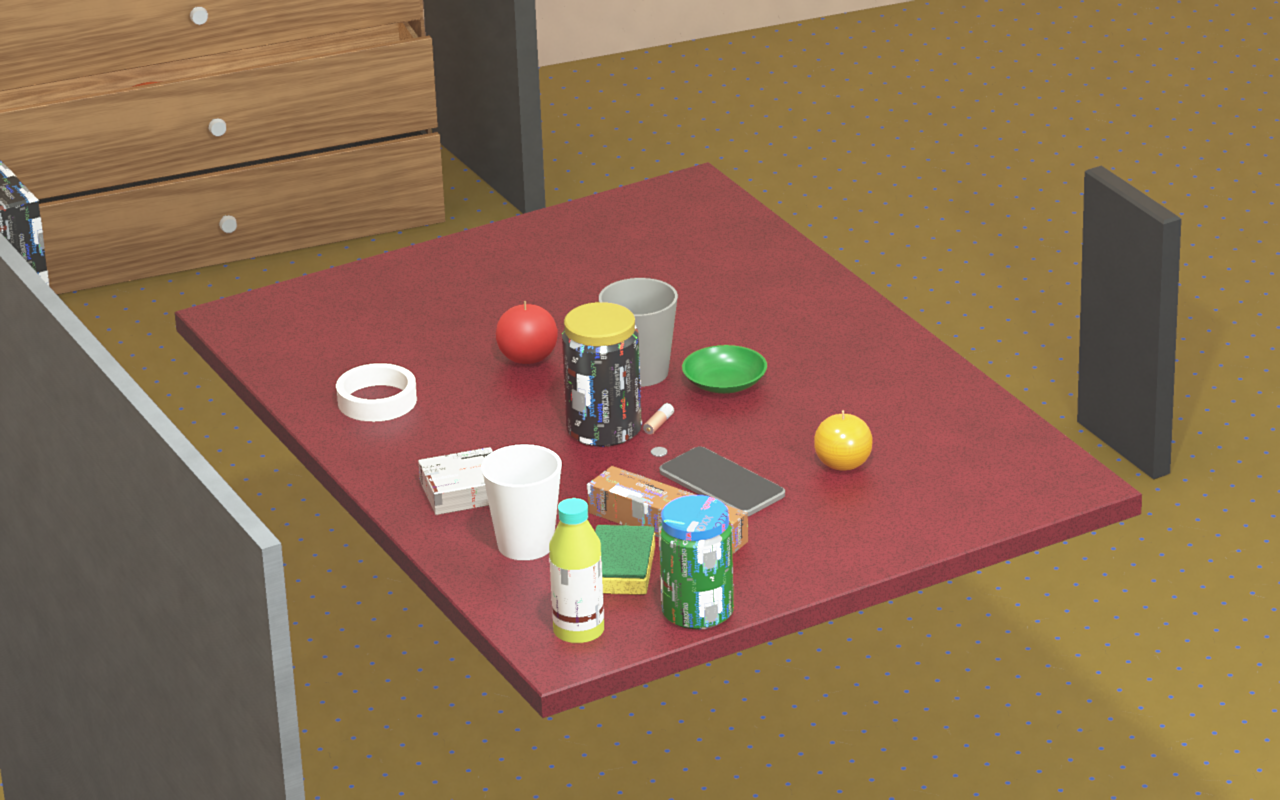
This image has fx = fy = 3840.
### If you stretched a string from the surface at (568, 715) straight to the cup at pixel (522, 498), how long would it be (m)?
1.01m

### Depth reading at the cup at pixel (522, 498) (m)?
4.12m

### How distant is the battery at pixel (658, 418) from the bottle at pixel (576, 575) (m)?
0.45m

### Would you say the bottle at pixel (576, 575) lies more than 10m from where the camera is?
no

### So how far away from us is the battery at pixel (658, 418) in this picture (m)?
4.40m

### Can you tell how far the surface at (1091, 775) is from the camera (m)?
4.93m

### Depth order question: does the surface at (1050, 280) come after the surface at (725, 361) going away from the camera?
yes

### Seen from the camera, which is farther off, the surface at (582, 356) or the surface at (568, 715)?
the surface at (568, 715)

